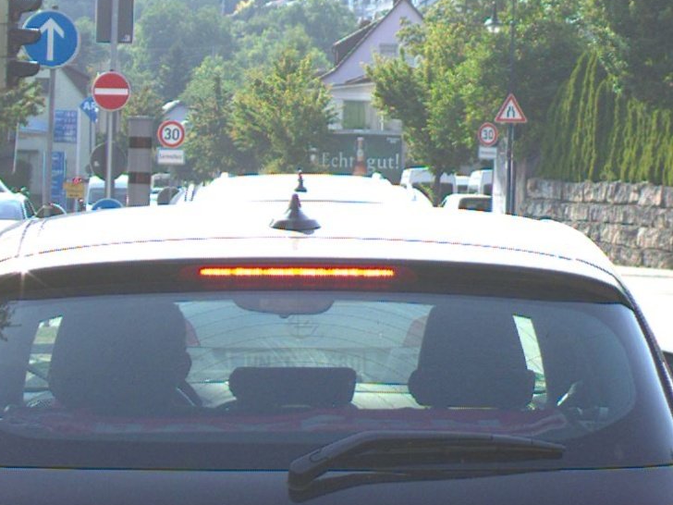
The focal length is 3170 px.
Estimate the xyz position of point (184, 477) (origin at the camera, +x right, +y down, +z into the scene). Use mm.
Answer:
(-238, 351, 4973)

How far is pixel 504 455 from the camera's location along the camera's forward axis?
5.24 metres

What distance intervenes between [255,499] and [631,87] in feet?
235

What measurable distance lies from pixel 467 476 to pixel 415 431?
0.17 meters

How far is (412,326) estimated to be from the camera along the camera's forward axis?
17.1 ft

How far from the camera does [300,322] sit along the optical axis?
519 centimetres

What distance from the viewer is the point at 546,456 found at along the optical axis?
17.7ft

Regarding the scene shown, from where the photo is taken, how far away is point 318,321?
200 inches

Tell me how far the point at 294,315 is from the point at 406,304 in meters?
0.23

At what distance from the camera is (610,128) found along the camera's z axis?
7858 centimetres

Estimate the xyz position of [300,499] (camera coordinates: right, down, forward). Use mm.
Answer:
(-56, 386, 4975)

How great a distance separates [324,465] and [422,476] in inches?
6.6

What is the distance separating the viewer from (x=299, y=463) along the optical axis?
17.1 ft

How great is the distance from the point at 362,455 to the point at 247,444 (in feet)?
0.73

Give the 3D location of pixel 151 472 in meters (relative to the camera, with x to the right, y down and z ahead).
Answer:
(-0.30, 0.35, 5.06)

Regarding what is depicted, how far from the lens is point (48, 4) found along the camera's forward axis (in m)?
28.9

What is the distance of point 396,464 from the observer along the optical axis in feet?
16.3
